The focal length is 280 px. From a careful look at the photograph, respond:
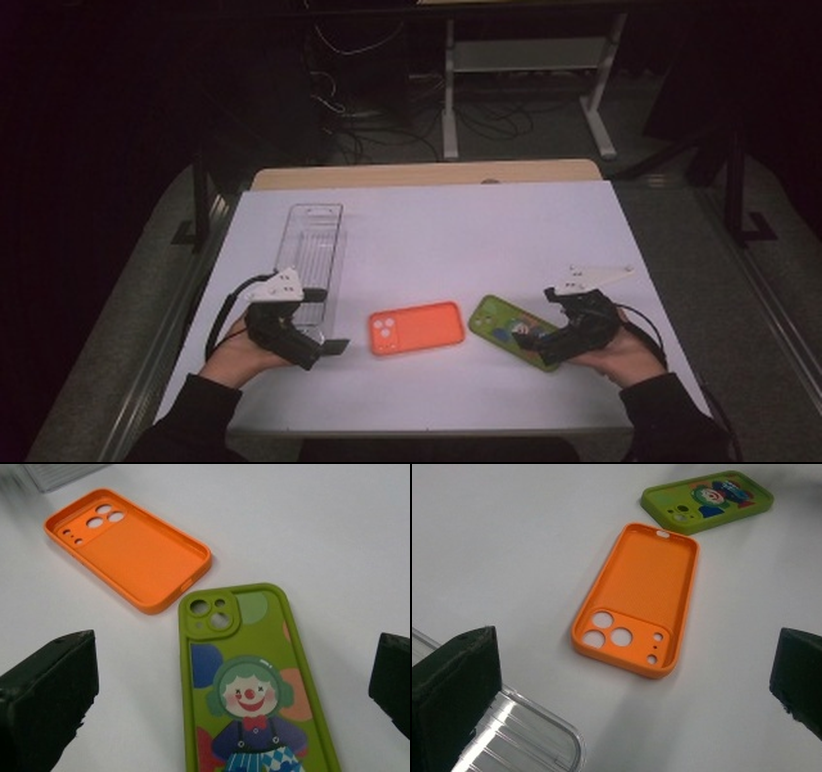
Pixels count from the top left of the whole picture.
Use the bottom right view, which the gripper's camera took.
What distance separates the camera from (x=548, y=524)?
276mm

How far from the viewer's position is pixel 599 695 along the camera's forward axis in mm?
179

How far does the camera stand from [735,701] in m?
0.187

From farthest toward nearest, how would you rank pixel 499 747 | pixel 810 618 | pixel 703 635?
pixel 810 618 > pixel 703 635 > pixel 499 747

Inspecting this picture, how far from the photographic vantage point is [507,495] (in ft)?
0.979

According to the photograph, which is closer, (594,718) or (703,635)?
(594,718)

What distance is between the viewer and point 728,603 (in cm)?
23.9

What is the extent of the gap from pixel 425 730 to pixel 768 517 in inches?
14.68

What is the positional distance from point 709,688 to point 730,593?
9.8 cm

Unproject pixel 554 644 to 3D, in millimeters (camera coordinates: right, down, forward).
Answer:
(-44, 19, 198)

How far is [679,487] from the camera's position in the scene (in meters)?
0.323

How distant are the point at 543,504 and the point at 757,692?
267 mm

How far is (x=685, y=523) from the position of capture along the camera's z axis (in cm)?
28.1

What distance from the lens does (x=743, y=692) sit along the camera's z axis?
0.628 feet

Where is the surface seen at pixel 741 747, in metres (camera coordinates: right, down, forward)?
(0.076, 0.078, 0.170)

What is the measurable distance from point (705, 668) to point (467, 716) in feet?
0.538

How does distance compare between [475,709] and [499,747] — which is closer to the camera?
[475,709]
